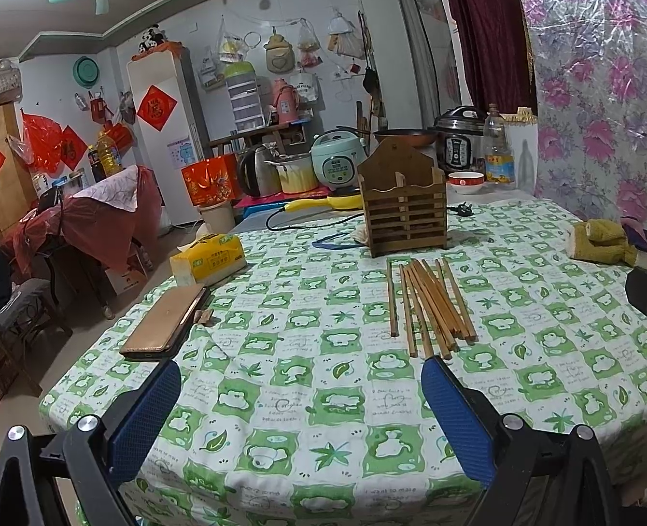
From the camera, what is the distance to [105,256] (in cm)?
134.4

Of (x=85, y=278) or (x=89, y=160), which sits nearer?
(x=89, y=160)

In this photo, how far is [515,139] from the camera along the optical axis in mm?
895

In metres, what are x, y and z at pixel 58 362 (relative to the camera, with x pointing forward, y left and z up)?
(1.105, 1.494, -0.545)

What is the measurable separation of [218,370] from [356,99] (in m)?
2.575

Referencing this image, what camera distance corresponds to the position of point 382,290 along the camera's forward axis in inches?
15.85

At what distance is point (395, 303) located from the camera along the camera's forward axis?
0.367 meters

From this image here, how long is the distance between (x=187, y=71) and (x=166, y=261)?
68.59 inches

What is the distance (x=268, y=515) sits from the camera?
0.509 feet

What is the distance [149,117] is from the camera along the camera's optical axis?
207.9 centimetres

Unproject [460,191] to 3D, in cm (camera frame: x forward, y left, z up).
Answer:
(85.1, -43.3, 22.7)

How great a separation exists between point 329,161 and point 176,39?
245.1cm

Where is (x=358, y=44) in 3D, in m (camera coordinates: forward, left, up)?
(2.017, -0.331, 1.861)

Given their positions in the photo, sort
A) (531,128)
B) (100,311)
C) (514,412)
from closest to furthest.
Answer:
(514,412)
(531,128)
(100,311)

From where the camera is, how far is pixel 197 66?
6.950 feet

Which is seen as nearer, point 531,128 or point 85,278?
point 531,128

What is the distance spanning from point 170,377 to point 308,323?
10.38 inches

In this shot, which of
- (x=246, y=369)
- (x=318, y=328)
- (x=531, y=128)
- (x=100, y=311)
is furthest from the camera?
(x=100, y=311)

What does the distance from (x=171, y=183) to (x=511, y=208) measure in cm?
267.0

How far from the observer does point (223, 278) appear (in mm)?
516

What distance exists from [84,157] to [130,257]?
4.300 feet

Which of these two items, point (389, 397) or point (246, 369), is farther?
point (246, 369)

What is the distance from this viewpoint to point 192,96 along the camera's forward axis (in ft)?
7.204
